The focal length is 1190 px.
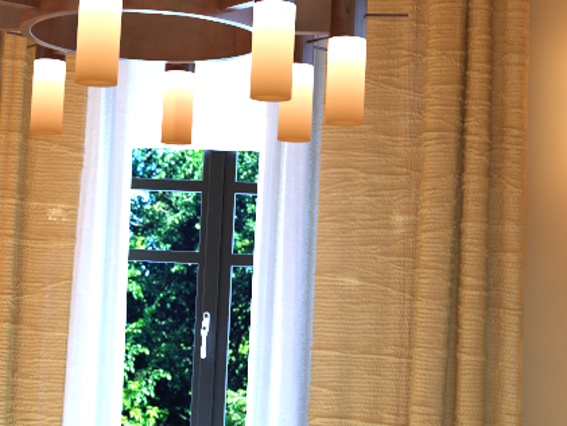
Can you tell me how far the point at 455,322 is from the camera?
4494 mm

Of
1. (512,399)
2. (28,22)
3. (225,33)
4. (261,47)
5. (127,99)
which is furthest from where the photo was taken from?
(127,99)

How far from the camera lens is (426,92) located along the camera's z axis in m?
4.50

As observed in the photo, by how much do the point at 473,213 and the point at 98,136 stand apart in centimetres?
144

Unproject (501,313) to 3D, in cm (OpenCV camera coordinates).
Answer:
(78, 36, 445)

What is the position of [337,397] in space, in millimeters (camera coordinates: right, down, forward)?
(194, 679, 4500)

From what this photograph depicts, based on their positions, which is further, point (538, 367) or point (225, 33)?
point (538, 367)

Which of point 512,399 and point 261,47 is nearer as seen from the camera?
point 261,47

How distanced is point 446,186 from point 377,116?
372 millimetres

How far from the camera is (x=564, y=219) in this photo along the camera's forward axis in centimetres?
462

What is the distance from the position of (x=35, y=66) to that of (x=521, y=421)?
2.38m

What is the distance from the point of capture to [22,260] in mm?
4630

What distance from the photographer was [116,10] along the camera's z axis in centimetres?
236

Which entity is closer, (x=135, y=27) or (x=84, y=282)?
(x=135, y=27)

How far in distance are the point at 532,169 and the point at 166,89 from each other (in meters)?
1.85

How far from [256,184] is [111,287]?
77 centimetres

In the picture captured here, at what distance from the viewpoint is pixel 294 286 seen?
452 cm

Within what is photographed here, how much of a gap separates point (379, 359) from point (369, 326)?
123 millimetres

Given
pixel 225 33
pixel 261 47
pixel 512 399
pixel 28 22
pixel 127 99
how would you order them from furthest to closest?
pixel 127 99 > pixel 512 399 > pixel 225 33 > pixel 28 22 > pixel 261 47

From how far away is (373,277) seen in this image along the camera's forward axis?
452 cm

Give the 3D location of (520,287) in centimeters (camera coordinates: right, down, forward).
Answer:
(84, 27, 442)

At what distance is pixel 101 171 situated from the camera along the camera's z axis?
15.2 feet

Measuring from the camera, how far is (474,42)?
4.48 m
